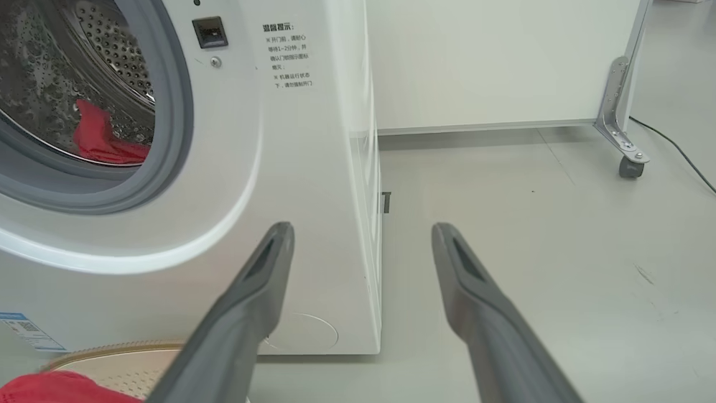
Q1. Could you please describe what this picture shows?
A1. A two-fingered grey gripper is positioned before an open white front-loading washing machine with red fabric inside, beside a basket holding more red fabric and a white panel on a caster, on a pale floor.

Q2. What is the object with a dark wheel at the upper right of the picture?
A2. It is the metal foot of a white panel, fitted with a black caster.

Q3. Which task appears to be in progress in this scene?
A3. The gripper appears to be moving laundry between a washing machine and a basket.

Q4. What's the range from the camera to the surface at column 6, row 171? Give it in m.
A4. 0.339 meters

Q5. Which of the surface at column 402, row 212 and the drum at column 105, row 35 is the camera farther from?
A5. the surface at column 402, row 212

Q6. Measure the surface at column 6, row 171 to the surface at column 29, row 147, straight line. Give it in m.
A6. 0.046 meters

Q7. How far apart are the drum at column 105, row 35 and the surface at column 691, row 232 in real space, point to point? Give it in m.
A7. 1.063 meters

